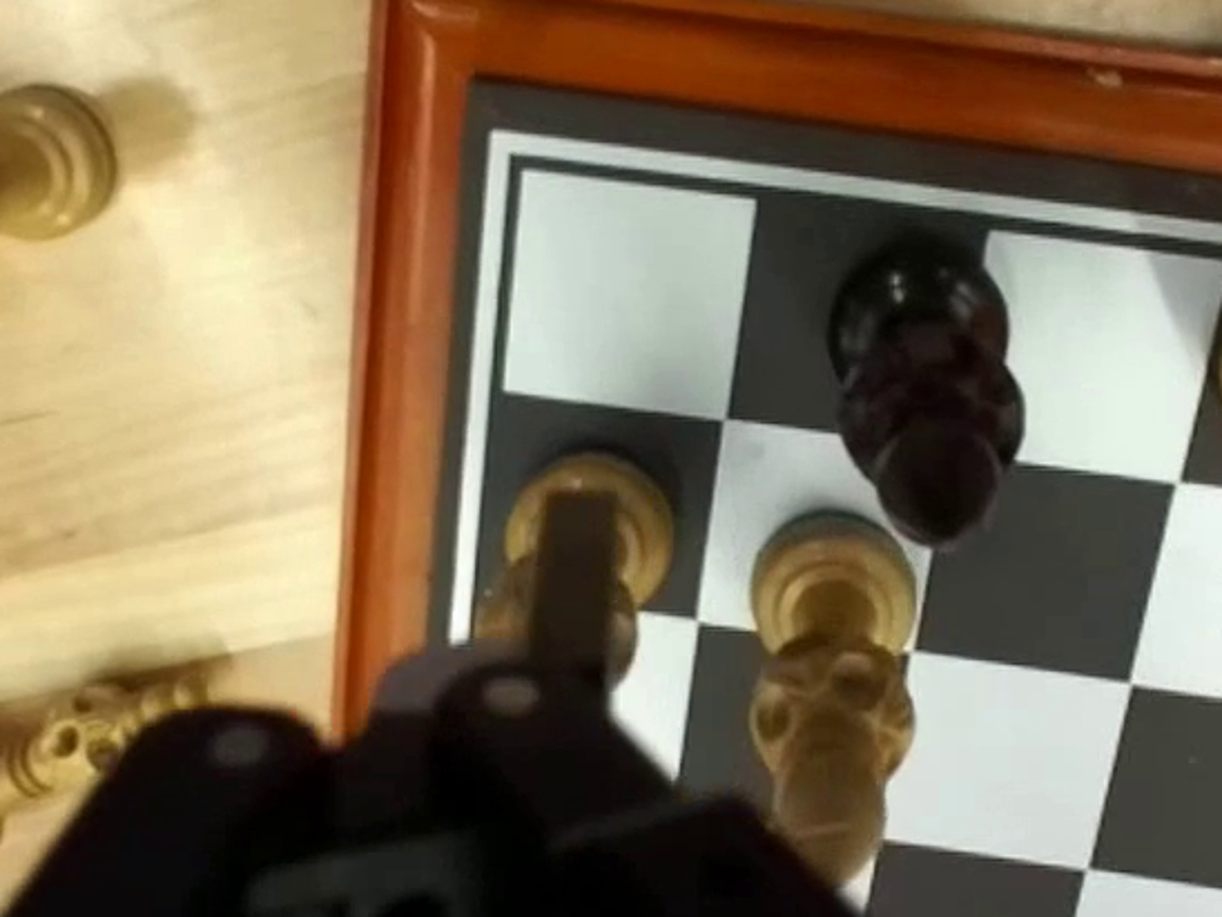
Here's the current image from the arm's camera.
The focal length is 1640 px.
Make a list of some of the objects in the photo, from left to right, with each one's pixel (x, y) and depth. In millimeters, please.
1. light wooden chess piece: [832, 717], 242 mm
2. dark wooden chess piece: [930, 411], 228 mm

